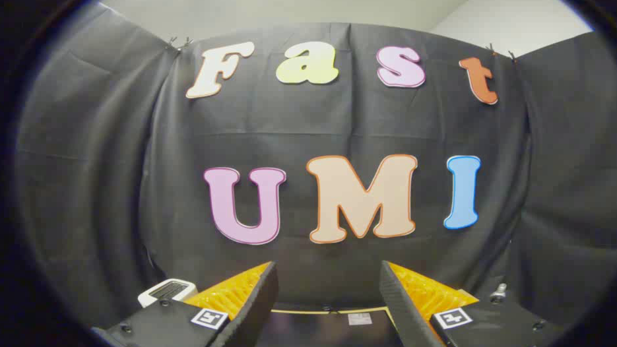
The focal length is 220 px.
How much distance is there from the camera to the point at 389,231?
25.27 inches

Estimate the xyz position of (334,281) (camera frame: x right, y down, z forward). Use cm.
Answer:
(7.7, 42.2, 65.0)

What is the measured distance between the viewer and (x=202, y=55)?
74.6 cm

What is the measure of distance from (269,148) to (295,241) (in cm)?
35.2

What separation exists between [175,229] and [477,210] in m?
1.17

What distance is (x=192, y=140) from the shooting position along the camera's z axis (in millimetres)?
719

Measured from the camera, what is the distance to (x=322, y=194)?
0.66 meters

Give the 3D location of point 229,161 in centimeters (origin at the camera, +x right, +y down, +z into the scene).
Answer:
(-26.7, -4.5, 70.0)

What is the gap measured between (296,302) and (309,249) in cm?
26.1

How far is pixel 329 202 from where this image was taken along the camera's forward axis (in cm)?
66.0

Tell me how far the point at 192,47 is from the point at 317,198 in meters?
1.00

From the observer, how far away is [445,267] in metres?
0.62

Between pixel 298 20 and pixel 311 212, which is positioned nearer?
pixel 311 212

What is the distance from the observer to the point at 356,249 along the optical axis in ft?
2.13

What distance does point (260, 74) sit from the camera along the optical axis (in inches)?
27.99

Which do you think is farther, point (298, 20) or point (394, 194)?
point (298, 20)

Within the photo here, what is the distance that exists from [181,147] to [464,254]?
1180 mm

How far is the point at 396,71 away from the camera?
2.215 feet

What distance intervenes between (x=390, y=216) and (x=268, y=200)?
39.5cm

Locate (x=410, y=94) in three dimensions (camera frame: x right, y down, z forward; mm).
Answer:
(352, -328, 663)
